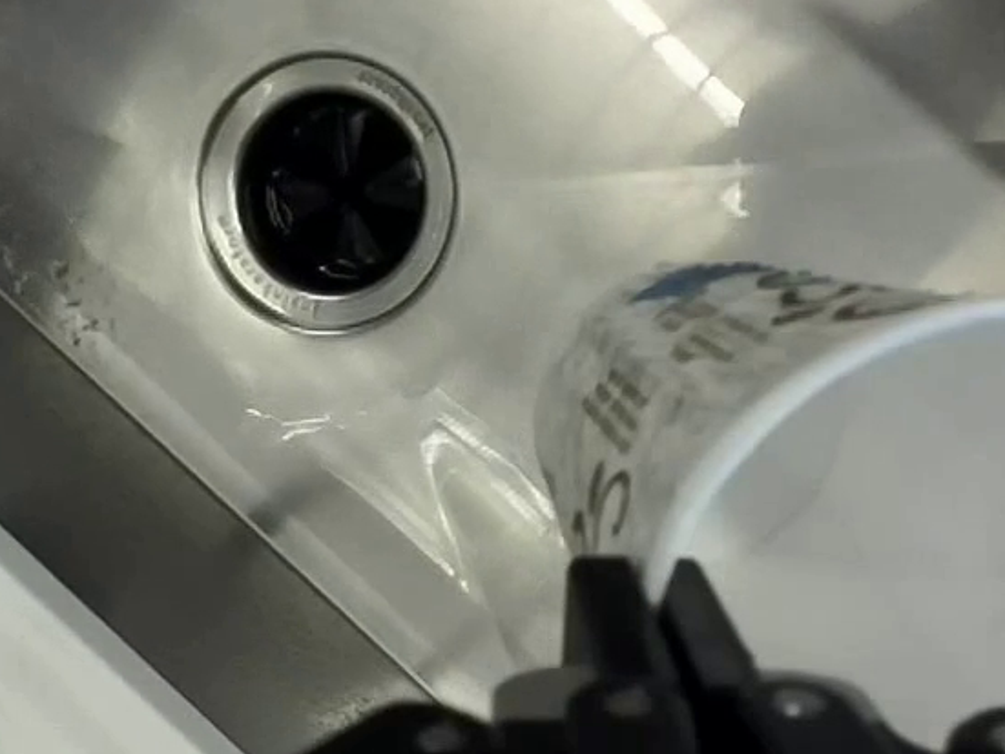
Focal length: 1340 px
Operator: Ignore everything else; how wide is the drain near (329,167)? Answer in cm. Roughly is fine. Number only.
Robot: 11
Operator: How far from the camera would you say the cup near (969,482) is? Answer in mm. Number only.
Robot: 207
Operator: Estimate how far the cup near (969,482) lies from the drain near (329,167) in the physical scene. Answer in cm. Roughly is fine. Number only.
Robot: 41
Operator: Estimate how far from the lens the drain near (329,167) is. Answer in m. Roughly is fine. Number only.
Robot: 0.58
